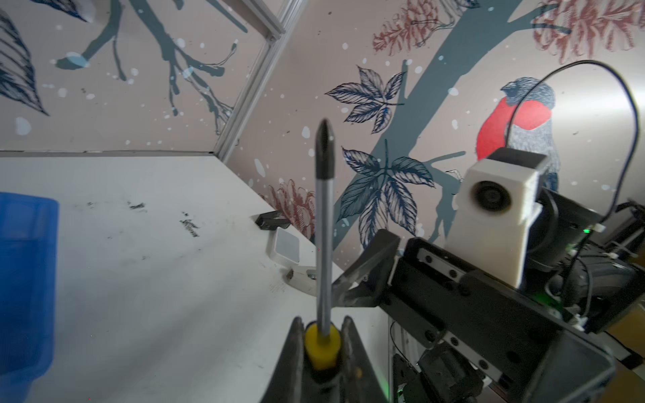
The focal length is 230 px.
The screwdriver at <324, 243> — depth?
A) 4 cm B) 6 cm
B

If I'm looking through this camera, how far away is the spot at pixel <269, 326>?
A) 38 cm B) 77 cm C) 153 cm D) 304 cm
A

Give me the depth of the spot at pixel <173, 356>.
A) 18 cm B) 27 cm
B

